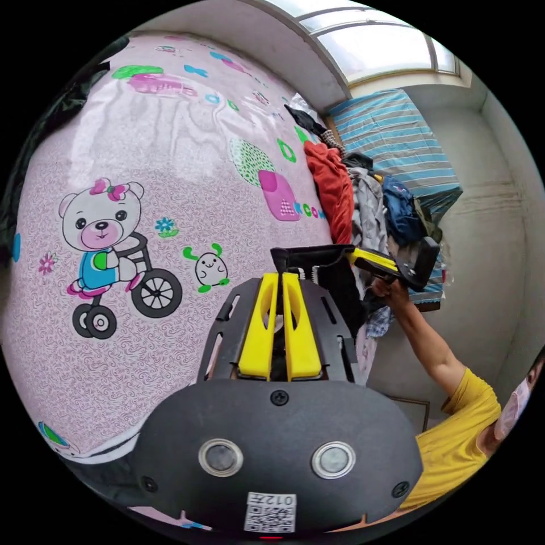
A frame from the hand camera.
The 3D distance between the point at (192, 214) and the point at (402, 345) comes to 255.8 cm.
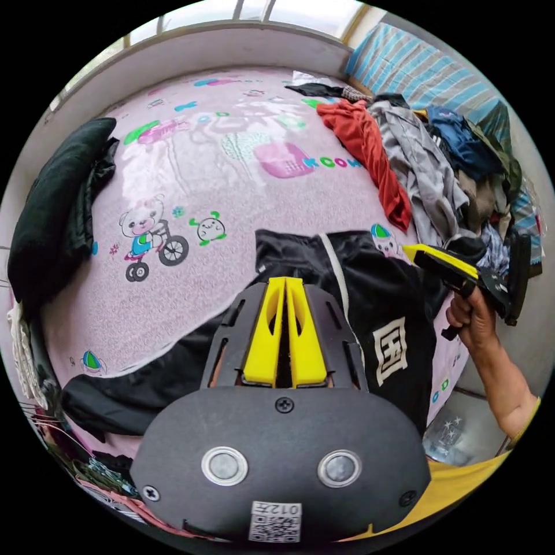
The 3D distance between the point at (181, 355) and the point at (341, 335) comes to 21.6 cm.
